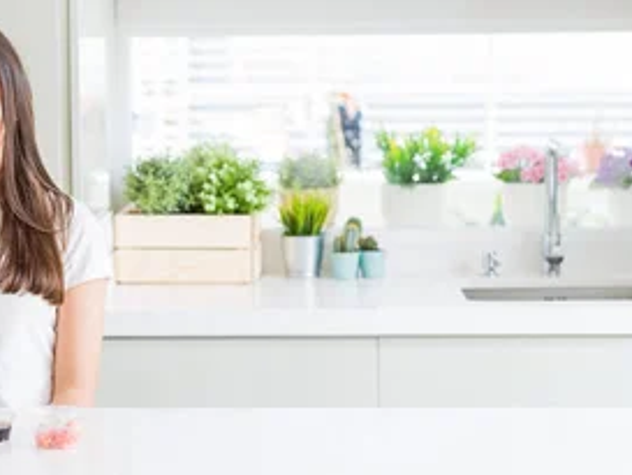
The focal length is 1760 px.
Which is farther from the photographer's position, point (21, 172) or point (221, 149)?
point (221, 149)

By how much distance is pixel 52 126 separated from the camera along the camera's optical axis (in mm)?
3641

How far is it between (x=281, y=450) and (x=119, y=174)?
220 cm

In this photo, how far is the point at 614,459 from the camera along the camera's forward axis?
2195 mm

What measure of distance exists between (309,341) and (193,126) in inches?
39.5

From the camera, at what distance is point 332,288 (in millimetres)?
3955

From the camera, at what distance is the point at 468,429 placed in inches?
93.0

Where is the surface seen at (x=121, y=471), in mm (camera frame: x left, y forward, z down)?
(233, 2099, 281)

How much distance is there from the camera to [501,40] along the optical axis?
173 inches

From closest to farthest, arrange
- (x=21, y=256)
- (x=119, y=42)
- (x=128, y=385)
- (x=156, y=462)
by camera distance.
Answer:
(x=156, y=462), (x=21, y=256), (x=128, y=385), (x=119, y=42)

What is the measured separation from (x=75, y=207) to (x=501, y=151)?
71.8 inches

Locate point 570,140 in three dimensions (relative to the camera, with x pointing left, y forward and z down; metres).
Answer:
(-0.63, 4.39, -0.24)

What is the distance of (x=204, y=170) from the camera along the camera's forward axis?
3973 millimetres

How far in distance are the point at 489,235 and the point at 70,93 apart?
1209 millimetres

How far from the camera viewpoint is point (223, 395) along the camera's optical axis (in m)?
3.58

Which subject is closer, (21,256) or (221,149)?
(21,256)

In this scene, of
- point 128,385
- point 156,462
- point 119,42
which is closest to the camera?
point 156,462

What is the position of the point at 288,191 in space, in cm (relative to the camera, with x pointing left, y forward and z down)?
(7, 425, -11)

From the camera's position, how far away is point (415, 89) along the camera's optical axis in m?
4.39

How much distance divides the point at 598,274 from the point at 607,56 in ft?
1.77

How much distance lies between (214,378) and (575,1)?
4.70 feet

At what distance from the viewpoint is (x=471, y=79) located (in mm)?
4396
